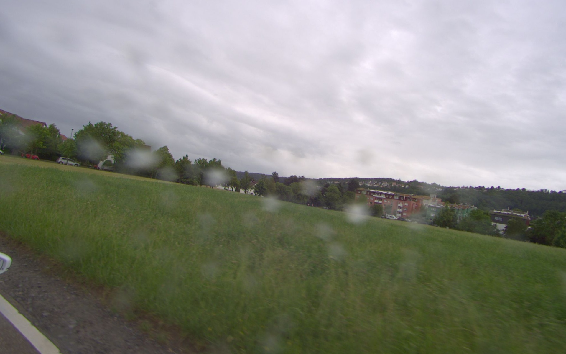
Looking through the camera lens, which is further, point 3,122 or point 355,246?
point 3,122

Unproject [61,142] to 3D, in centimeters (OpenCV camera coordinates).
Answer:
(-5566, -1017, 7264)

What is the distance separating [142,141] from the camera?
70094mm

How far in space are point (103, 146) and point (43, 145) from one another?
14.0 metres

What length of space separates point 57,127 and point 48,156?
27.3 ft

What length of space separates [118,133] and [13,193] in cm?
6947

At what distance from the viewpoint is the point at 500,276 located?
6.13 m

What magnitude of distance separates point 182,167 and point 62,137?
29468mm

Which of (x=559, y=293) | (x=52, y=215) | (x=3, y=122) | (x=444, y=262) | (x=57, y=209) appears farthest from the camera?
(x=3, y=122)

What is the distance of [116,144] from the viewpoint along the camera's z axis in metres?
65.7

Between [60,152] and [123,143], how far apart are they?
1967 centimetres

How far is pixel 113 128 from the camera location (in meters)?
68.0

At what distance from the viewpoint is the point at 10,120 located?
67.1m

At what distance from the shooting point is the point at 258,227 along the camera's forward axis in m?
7.90

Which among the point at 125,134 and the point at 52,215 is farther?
the point at 125,134

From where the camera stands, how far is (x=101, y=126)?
6548cm

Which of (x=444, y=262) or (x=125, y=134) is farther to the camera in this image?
(x=125, y=134)

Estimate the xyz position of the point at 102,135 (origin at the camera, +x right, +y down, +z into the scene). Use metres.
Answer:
(-40.47, -10.61, 64.88)

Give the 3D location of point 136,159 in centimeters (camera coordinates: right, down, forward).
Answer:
(-3470, -582, 6808)

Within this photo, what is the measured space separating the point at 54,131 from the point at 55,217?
3337 inches

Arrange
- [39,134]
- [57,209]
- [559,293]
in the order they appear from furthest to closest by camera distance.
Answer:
[39,134], [57,209], [559,293]

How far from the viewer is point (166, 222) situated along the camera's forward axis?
6.60 m

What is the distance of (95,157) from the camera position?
6368cm
